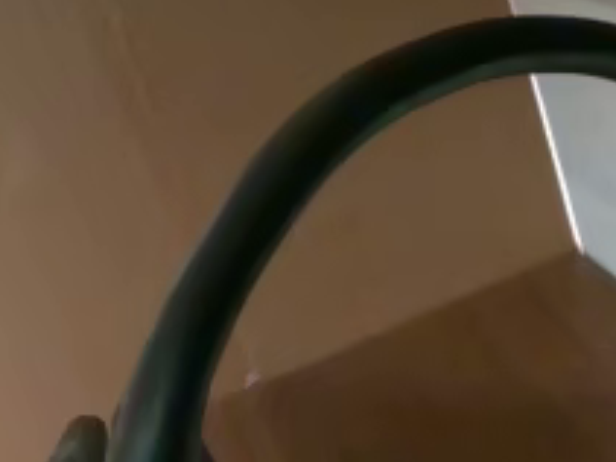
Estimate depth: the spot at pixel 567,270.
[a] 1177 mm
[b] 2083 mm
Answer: [a]
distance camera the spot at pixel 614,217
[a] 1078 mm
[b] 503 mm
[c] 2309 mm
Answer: [a]
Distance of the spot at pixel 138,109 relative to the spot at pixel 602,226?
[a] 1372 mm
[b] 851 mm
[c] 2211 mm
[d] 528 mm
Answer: [d]
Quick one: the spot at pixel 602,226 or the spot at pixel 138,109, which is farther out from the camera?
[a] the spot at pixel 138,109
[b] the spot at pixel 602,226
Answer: [b]
